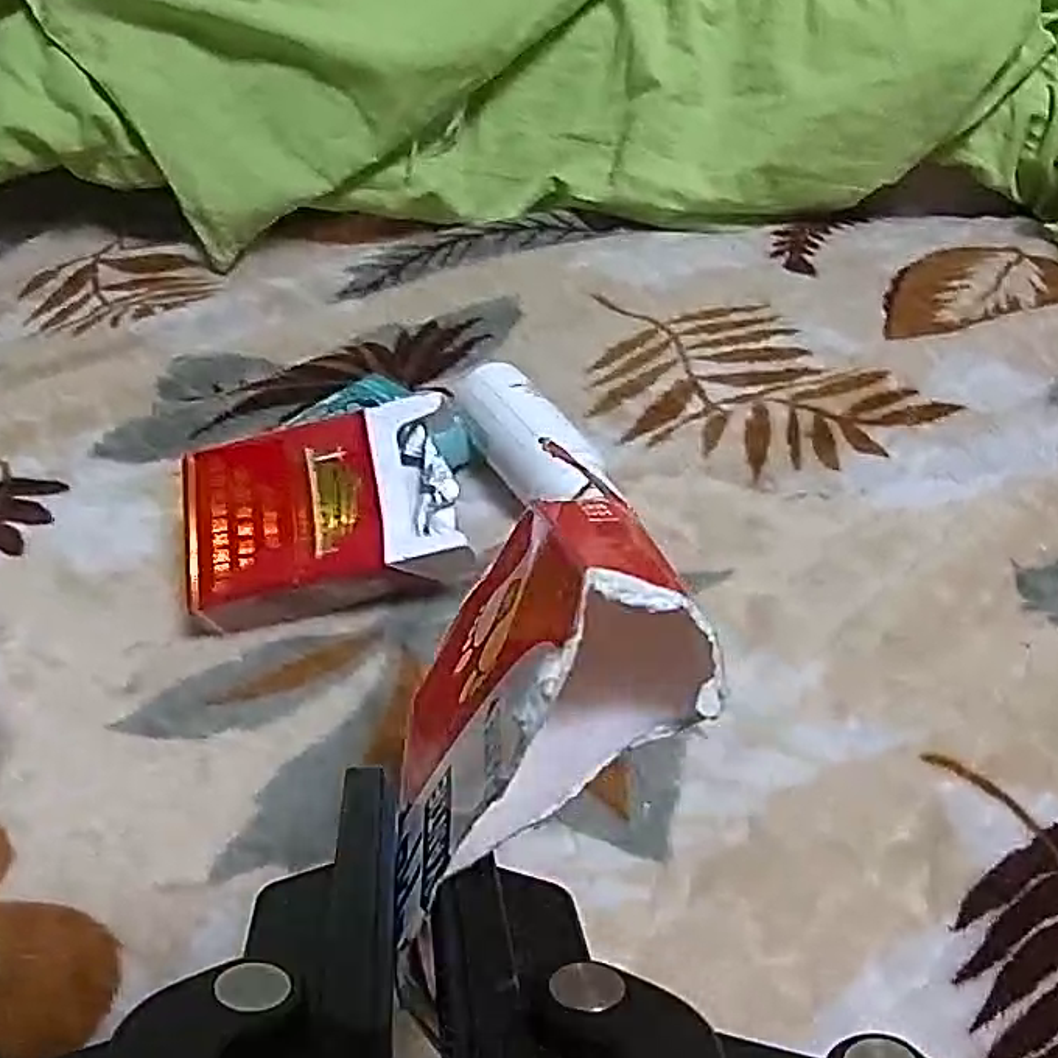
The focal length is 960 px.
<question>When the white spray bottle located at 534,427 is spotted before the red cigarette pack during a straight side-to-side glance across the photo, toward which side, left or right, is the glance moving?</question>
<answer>left</answer>
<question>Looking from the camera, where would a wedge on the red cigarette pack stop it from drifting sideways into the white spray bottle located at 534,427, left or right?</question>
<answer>right</answer>
